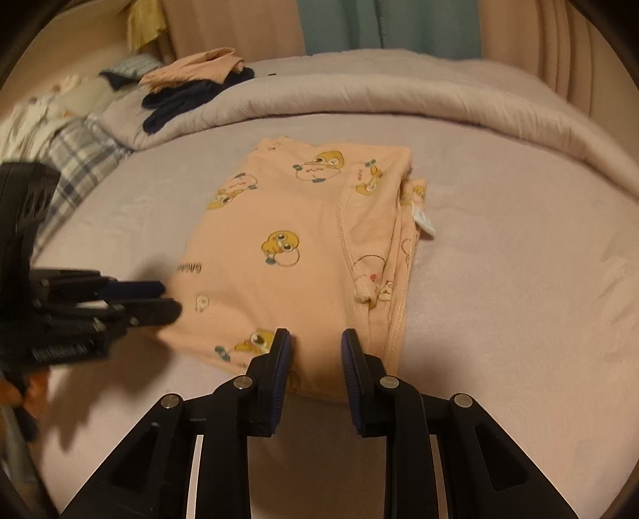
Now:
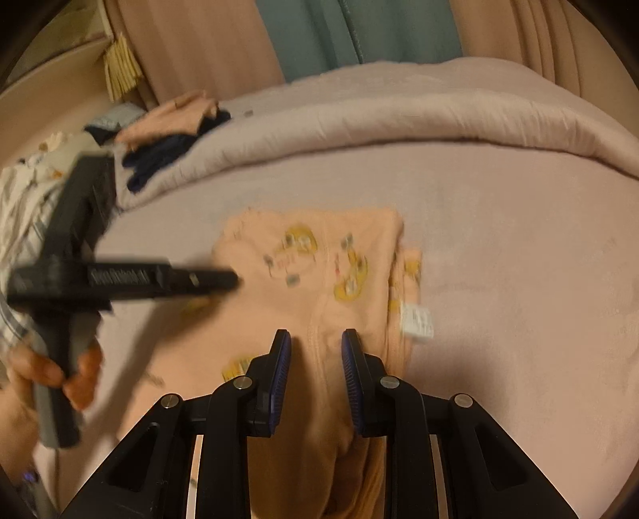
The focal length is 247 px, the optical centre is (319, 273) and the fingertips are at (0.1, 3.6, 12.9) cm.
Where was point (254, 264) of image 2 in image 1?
[283, 170]
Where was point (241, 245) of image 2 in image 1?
[274, 156]
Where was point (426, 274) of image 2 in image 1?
[429, 197]
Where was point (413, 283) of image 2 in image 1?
[420, 199]
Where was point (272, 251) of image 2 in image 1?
[302, 163]
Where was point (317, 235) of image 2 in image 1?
[345, 155]
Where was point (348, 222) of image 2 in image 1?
[373, 152]
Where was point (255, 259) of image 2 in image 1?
[285, 167]
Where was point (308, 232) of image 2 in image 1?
[337, 154]
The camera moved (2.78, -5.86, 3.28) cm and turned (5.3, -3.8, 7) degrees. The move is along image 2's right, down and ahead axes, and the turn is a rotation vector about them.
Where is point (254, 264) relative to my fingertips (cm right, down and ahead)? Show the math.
Same point in image 1: (283, 170)
Lens distortion: too large to triangulate
Estimated depth: about 16.6 cm
Right of the camera = (x - centre x) * depth / focal length = (254 - 319) * 16.6 / 247 = -4.4 cm
Down from the camera = (y - centre y) * depth / focal length = (264 - 273) * 16.6 / 247 = -0.6 cm
From the fingertips = (right, down, depth) - fingertips = (-4.4, -0.6, 16.6) - (0.1, 3.6, 12.9) = (-4.5, -4.2, 3.7) cm
Would closing now pinch that exact spot? no
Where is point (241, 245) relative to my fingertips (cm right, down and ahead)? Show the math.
Same point in image 1: (274, 156)
Lens distortion: too large to triangulate
Estimated depth: about 17.5 cm
Right of the camera: about -5.7 cm
Down from the camera: about -2.1 cm
From the fingertips = (right, down, depth) - fingertips = (-5.7, -2.1, 17.5) - (0.1, 3.6, 12.9) = (-5.8, -5.7, 4.6) cm
Would closing now pinch that exact spot? no
